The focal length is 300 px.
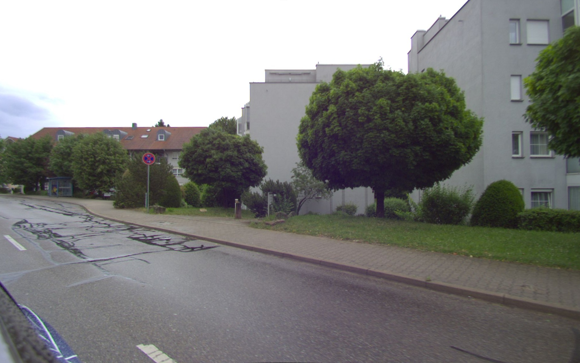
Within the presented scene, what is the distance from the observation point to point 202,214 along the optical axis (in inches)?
604

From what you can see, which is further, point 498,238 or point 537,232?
point 537,232

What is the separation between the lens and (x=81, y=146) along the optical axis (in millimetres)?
33173

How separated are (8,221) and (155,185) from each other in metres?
9.13

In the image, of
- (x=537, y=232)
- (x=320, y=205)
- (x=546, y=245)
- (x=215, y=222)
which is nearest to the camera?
(x=546, y=245)

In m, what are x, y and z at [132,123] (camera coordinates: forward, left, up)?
(57.77, 29.26, 10.52)

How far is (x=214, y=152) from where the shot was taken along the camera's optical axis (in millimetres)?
16715

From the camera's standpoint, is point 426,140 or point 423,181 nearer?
point 426,140

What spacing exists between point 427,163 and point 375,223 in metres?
3.21

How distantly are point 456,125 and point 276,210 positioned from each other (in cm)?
678

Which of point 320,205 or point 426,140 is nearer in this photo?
point 426,140

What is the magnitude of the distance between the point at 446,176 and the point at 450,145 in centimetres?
165

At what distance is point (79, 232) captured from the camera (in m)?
9.21

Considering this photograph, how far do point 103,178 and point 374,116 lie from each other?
106ft

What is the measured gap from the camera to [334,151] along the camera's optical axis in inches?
423

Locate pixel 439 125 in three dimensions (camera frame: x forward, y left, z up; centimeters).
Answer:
(962, -491, 170)

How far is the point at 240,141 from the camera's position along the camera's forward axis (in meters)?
16.9

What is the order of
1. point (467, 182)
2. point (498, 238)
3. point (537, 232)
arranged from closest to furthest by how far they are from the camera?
1. point (498, 238)
2. point (537, 232)
3. point (467, 182)

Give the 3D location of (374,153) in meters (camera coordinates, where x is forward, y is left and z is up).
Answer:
(9.97, -2.93, 0.88)

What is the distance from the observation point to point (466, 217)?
1385 cm

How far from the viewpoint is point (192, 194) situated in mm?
32048

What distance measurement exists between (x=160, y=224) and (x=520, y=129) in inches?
666

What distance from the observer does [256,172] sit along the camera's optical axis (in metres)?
17.9
